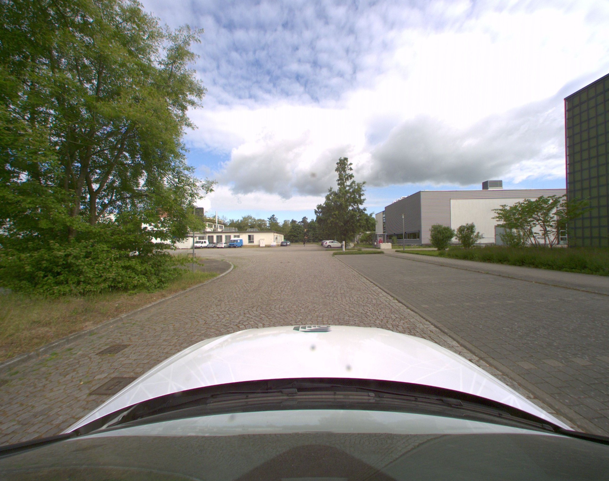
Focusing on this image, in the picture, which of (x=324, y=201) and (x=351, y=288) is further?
(x=324, y=201)

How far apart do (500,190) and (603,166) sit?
25.1m

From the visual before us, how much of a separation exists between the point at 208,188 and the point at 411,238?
38269 millimetres

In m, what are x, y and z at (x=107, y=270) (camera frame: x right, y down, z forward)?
(-4.84, 0.75, 5.49)

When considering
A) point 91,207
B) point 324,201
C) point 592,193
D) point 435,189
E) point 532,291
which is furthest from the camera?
point 435,189

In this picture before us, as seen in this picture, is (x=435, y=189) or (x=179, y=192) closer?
(x=179, y=192)

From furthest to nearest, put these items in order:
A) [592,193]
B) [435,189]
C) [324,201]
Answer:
[435,189], [324,201], [592,193]

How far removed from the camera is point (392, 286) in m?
7.27

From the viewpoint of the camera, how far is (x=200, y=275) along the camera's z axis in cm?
989

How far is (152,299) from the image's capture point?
5.85 meters

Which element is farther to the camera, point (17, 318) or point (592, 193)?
point (592, 193)

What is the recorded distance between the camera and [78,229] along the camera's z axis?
4.69 meters

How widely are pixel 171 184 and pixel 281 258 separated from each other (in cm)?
1532

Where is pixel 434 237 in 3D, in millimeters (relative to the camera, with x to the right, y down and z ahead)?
(12898, -215, 23376)

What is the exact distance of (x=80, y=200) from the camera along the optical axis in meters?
5.81

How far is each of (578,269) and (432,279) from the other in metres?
5.56

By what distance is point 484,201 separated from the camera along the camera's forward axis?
34859mm

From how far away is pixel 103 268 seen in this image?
5.27m

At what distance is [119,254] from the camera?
5723mm

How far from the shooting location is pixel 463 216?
1374 inches

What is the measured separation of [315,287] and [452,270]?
21.0 ft

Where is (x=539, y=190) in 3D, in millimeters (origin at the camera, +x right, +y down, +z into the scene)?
(35143, -7373, 34695)

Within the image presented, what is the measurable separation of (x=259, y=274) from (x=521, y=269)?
11.0 m
